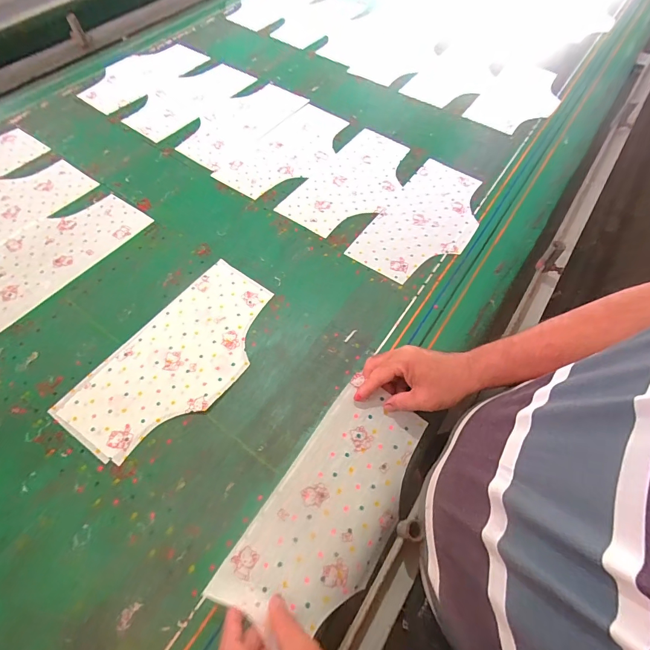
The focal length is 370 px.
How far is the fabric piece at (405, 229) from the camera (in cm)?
70.5
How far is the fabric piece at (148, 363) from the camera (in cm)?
55.3
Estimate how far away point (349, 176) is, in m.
0.75
